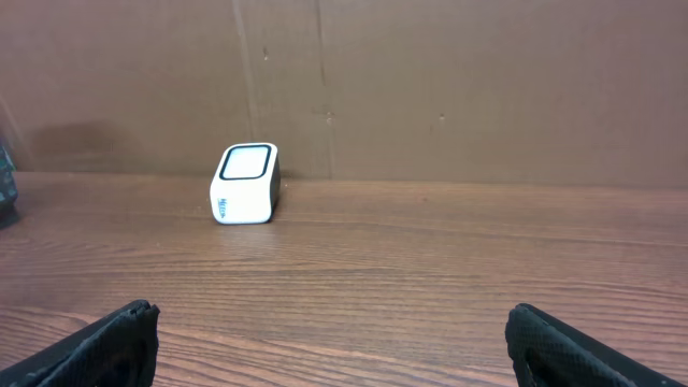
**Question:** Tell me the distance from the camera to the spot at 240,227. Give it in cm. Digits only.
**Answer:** 51.4

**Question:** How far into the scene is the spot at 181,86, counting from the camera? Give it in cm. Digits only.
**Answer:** 65.0

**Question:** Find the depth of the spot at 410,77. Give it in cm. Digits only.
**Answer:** 55.6

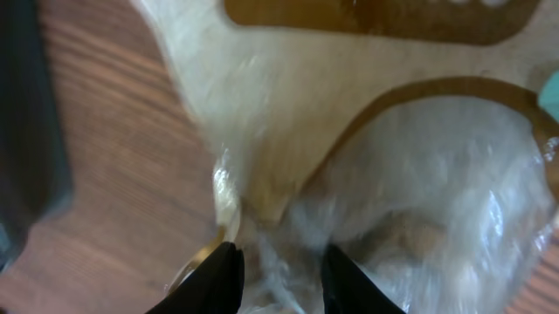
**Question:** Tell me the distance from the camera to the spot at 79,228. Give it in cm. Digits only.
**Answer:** 20.9

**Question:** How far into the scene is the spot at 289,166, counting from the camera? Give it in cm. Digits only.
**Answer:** 11.0

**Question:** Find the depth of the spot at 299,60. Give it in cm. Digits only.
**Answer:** 9.4

